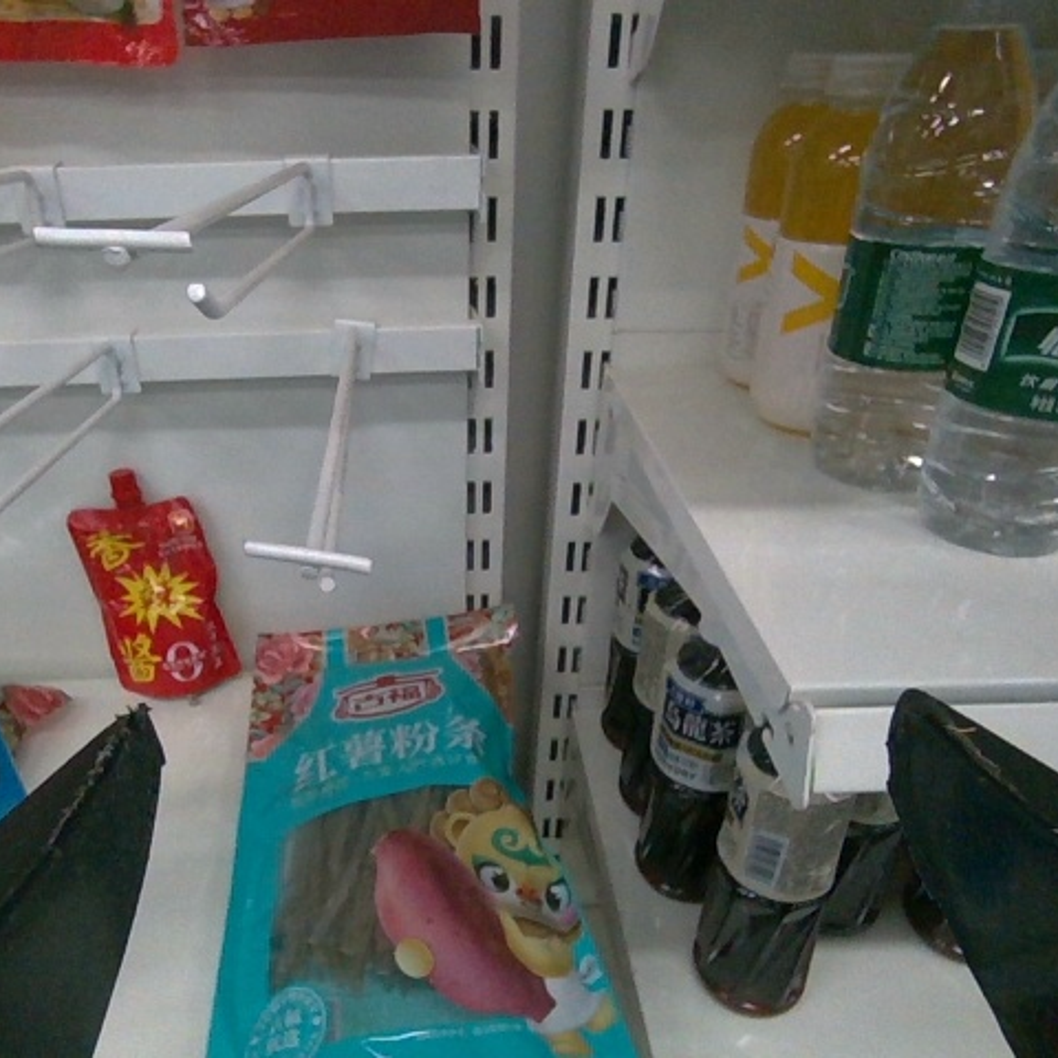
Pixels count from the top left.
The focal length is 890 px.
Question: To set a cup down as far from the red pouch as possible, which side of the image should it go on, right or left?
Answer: right

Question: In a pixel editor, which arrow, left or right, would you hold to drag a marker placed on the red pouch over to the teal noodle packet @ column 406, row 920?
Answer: right

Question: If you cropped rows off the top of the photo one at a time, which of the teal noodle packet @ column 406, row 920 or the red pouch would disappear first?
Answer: the red pouch

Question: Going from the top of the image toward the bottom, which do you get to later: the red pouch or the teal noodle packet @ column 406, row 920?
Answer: the teal noodle packet

